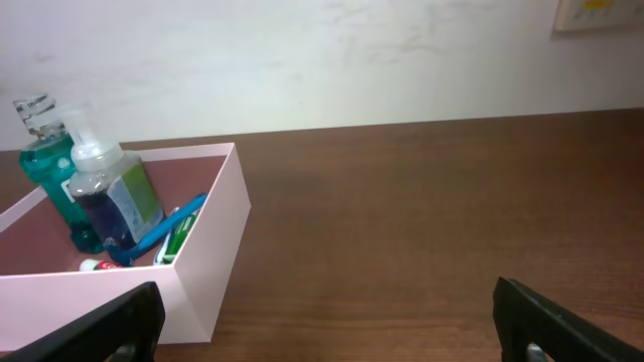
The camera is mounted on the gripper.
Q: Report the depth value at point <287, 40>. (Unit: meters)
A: 0.551 m
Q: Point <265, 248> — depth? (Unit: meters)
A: 0.357 m
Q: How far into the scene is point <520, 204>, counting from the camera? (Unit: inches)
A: 15.0 in
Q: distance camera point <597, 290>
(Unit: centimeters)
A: 27.6 cm
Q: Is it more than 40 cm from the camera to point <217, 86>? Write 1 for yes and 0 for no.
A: 1
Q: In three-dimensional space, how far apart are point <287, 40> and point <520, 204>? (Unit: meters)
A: 0.429 m
